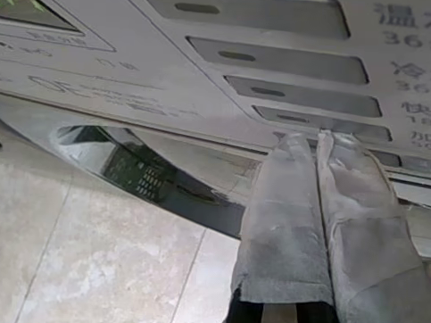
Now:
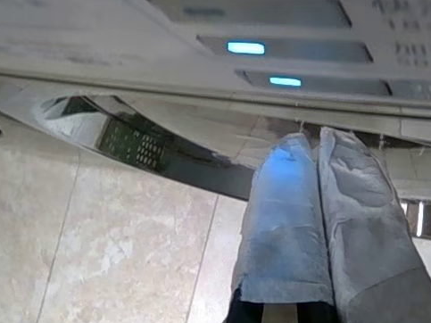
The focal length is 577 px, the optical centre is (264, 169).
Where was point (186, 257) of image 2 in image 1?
[167, 287]
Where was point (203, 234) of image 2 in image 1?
[185, 266]
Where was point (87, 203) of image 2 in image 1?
[74, 224]
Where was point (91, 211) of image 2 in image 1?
[77, 233]
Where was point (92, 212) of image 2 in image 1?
[78, 234]
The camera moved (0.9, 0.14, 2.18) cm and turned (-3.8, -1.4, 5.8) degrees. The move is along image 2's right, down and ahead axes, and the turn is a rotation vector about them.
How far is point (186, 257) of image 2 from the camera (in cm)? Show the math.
Match in image 1: (167, 287)
Lens distortion: small
Without the rotation = (167, 287) rotated by (3.8, 1.4, -5.8) degrees = (193, 256)
Shift in x = 193 - 186 = 7 px, too small to triangulate
Depth by eye: about 111.4 cm
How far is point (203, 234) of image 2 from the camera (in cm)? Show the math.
Match in image 1: (185, 266)
Lens distortion: small
Without the rotation = (185, 266) rotated by (3.8, 1.4, -5.8) degrees = (208, 234)
Shift in x = 208 - 203 = 5 px, too small to triangulate
Depth by eye: about 110.9 cm
